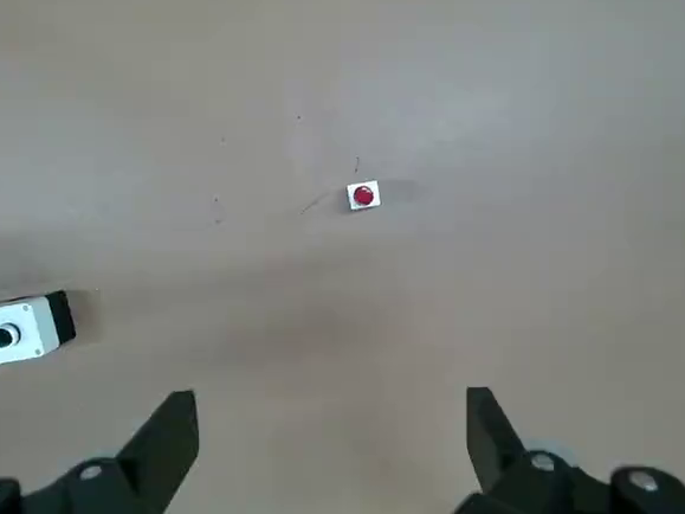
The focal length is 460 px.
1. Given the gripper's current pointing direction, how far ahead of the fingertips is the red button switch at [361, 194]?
About 425 millimeters.
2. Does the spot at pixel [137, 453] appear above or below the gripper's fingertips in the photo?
Below.
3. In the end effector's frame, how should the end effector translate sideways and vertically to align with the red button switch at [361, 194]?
Right 7 millimeters, then up 52 millimeters.
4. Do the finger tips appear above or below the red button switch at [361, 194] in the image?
Below.
